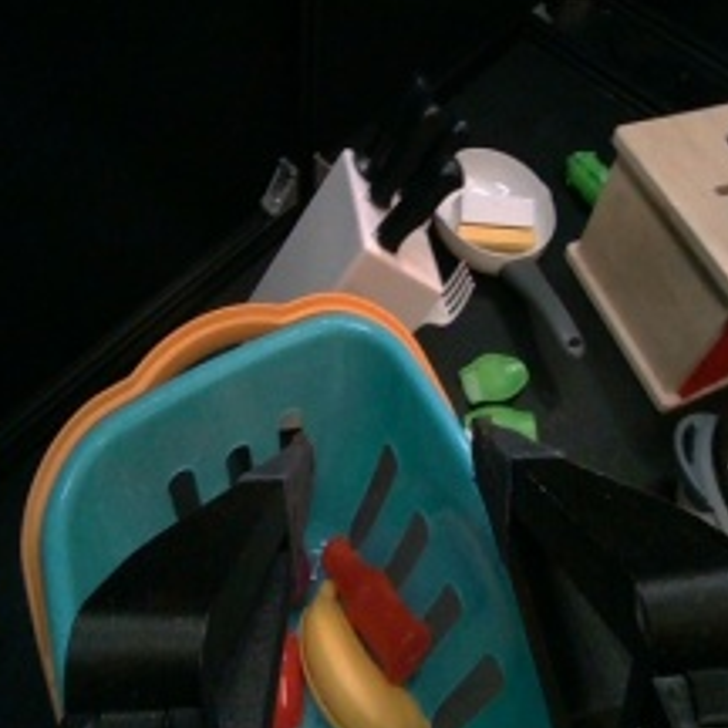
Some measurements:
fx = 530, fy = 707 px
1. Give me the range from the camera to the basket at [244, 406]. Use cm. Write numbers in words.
Twenty-six centimetres.
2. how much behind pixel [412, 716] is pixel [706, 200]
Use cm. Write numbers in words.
Eleven centimetres.
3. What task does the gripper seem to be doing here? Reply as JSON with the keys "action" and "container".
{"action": "picking up or placing toy items", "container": "teal basket"}
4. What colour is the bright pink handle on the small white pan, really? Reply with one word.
Grey
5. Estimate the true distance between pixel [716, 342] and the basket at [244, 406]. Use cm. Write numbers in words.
Thirty-three centimetres.
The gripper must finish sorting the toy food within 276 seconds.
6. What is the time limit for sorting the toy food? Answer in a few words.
276 seconds
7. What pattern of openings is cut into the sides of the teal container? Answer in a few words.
Rows of elongated slots
